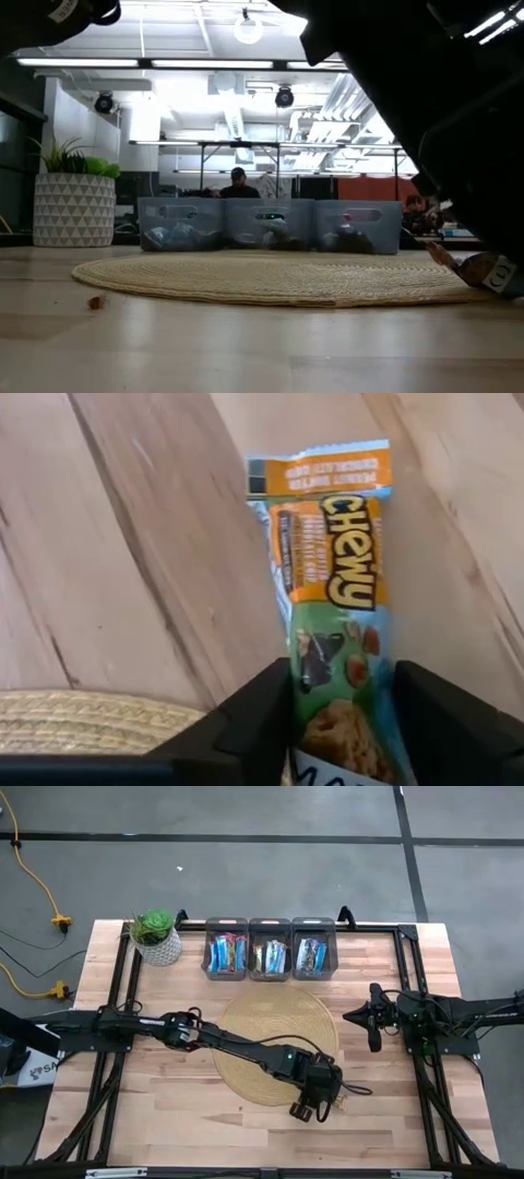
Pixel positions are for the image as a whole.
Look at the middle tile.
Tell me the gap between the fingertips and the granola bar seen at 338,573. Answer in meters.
0.034 meters
